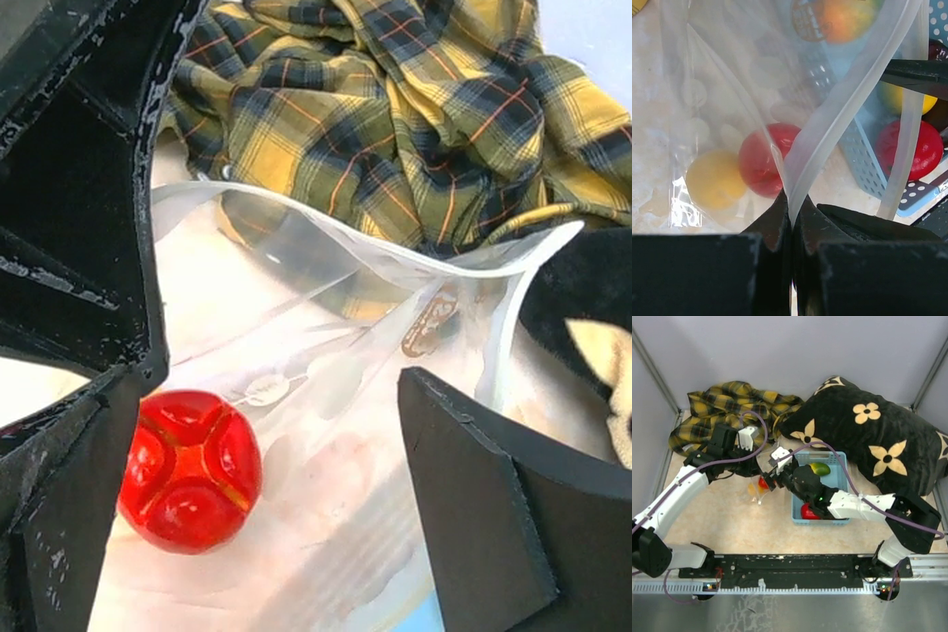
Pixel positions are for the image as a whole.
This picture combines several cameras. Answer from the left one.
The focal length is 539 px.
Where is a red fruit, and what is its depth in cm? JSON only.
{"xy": [189, 472], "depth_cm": 19.3}
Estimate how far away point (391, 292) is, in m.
0.40
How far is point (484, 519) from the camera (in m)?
0.09
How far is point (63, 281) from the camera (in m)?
0.12
